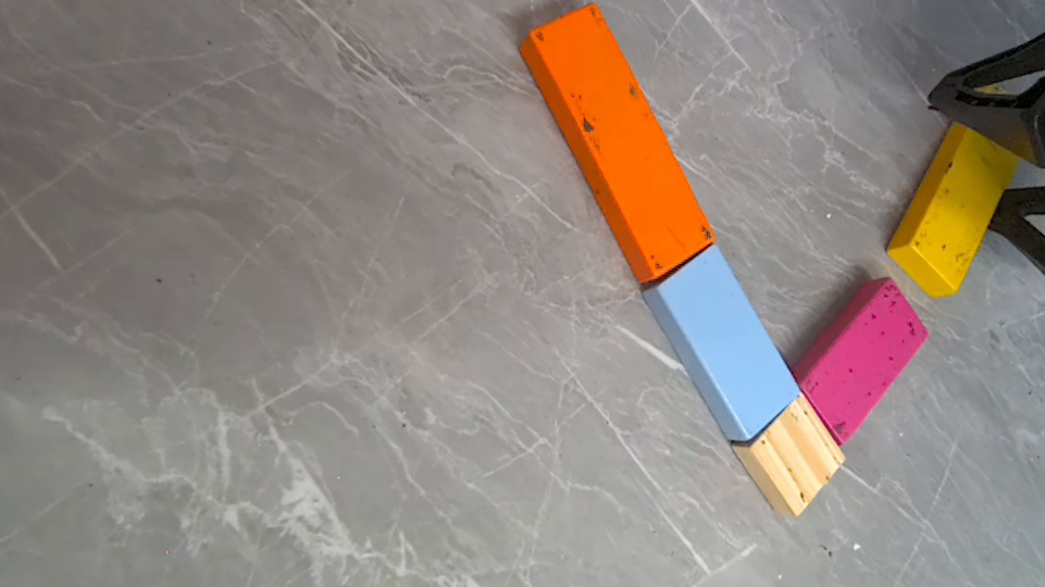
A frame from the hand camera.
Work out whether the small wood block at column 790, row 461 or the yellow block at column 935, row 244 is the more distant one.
yellow block
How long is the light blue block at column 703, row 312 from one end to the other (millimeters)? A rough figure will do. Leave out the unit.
60
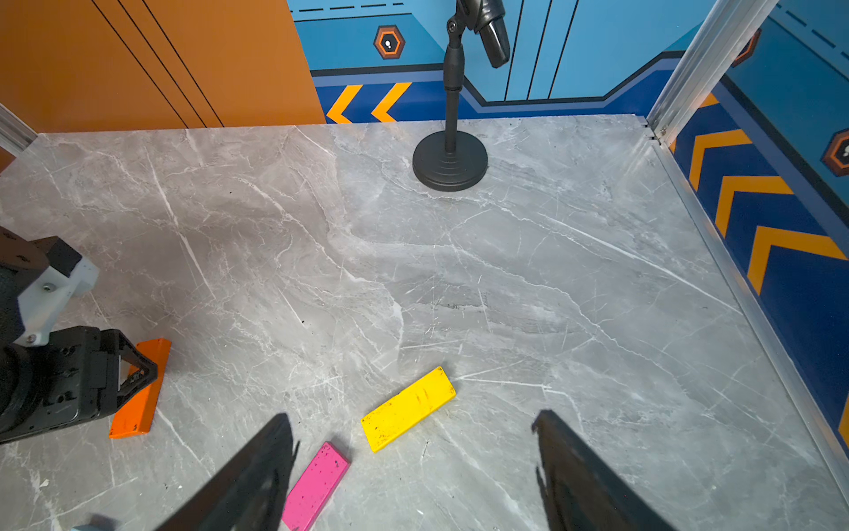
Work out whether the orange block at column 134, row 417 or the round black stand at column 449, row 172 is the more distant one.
round black stand
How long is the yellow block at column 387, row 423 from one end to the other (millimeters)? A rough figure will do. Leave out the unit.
90
